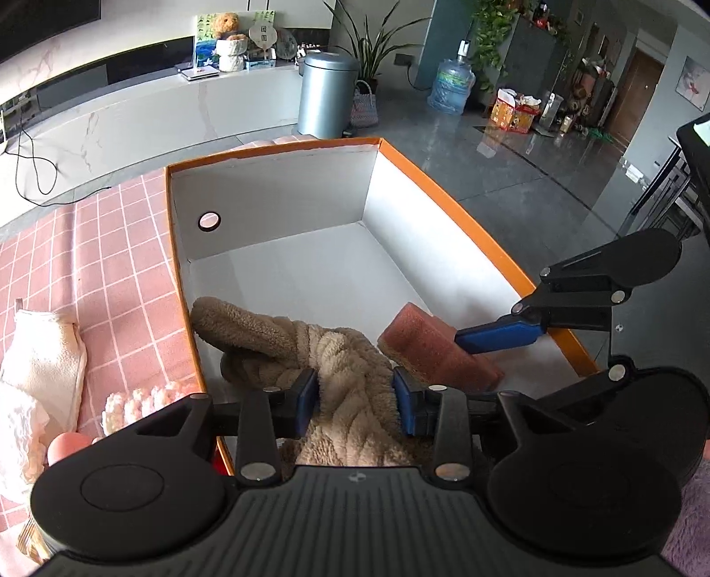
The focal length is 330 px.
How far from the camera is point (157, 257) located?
0.31 metres

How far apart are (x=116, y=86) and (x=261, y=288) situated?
1530 millimetres

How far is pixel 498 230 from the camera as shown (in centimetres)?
121.6

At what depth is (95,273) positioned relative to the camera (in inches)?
11.13

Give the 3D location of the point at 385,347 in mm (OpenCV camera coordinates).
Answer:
(17, 31, 196)

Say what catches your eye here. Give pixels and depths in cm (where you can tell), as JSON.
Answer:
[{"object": "pink checked tablecloth", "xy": [120, 266], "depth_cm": 29.6}, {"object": "tan plush knitted cloth", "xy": [342, 377], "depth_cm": 13.3}, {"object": "white folded towel", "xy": [45, 355]}, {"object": "orange-rimmed white box", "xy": [444, 200], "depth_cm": 26.7}]

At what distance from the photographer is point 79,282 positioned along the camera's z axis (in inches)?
10.68

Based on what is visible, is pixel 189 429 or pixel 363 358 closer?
pixel 189 429

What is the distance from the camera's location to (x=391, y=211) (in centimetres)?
34.0

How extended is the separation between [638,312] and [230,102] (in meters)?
1.58

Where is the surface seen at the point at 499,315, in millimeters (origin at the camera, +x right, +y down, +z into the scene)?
(113, 16, 246)

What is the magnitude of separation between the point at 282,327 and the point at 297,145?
189mm

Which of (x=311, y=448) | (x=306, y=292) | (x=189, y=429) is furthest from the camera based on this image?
(x=306, y=292)

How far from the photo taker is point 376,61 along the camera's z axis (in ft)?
5.00

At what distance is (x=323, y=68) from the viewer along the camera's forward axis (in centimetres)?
116.4

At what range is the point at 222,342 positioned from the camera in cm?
16.1

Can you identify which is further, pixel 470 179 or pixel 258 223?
pixel 470 179

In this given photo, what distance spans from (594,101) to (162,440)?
5588 mm
